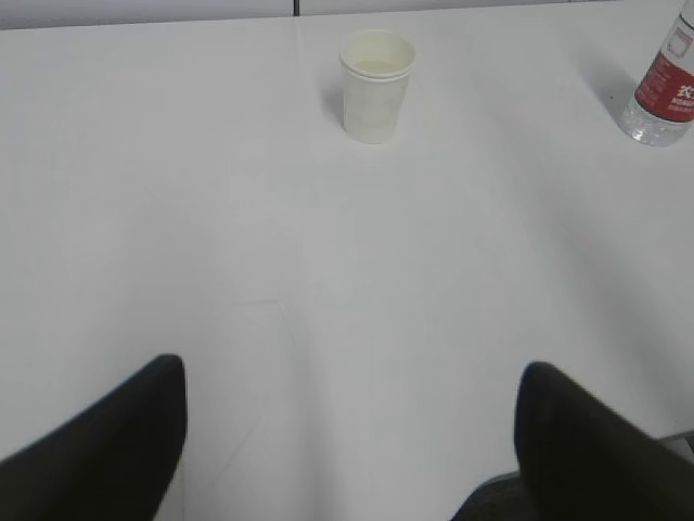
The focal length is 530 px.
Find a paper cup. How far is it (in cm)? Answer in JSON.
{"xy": [376, 59], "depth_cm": 51.9}
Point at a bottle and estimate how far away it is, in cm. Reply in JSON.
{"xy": [658, 113], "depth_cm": 51.6}
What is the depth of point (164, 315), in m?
0.39
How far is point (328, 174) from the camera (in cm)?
49.7
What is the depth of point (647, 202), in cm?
49.4
